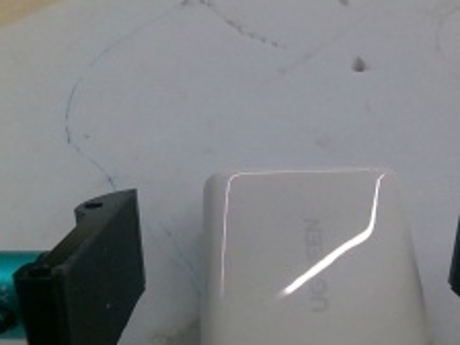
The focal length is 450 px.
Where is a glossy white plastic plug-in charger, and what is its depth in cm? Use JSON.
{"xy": [315, 307], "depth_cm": 8.7}
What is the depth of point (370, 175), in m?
0.10
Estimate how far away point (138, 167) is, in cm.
13.3
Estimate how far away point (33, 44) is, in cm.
15.6
